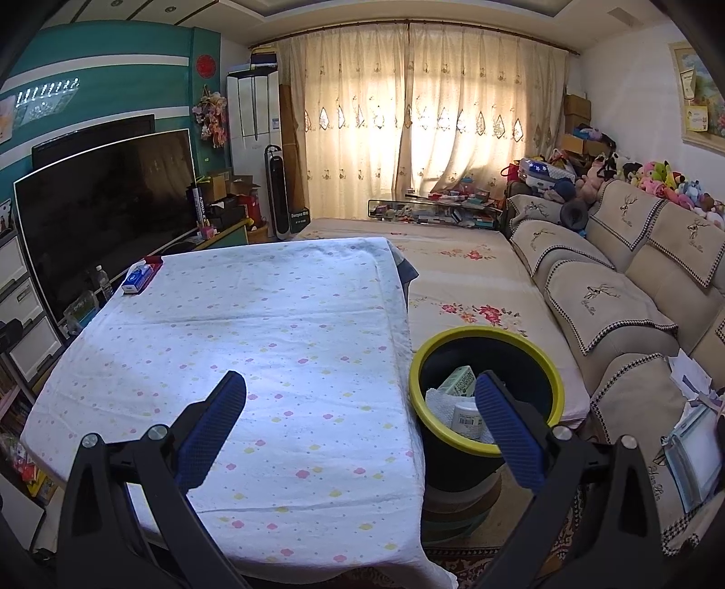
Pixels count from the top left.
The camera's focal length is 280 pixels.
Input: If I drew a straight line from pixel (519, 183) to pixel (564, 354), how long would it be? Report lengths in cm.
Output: 164.8
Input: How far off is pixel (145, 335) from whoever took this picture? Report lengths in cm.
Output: 36.0
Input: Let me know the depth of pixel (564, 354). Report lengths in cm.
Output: 95.3
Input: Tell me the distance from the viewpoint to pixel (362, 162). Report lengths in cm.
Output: 263.3
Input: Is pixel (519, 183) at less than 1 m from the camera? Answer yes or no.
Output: no
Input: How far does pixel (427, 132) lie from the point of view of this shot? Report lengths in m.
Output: 2.349
